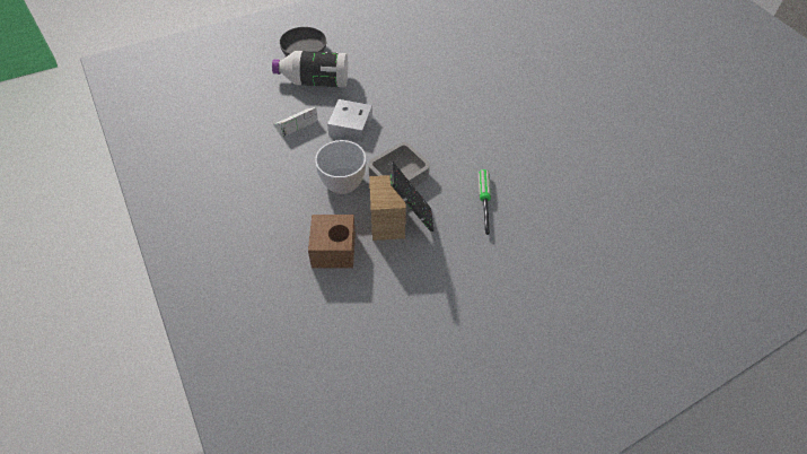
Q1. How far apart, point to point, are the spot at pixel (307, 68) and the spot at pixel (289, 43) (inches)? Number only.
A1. 6

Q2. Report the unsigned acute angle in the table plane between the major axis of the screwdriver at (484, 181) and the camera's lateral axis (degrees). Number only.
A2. 88

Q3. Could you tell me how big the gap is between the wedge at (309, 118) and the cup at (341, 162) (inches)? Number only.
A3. 5

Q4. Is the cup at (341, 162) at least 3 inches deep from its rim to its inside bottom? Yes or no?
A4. no

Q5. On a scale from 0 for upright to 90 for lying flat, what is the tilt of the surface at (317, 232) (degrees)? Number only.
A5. 90

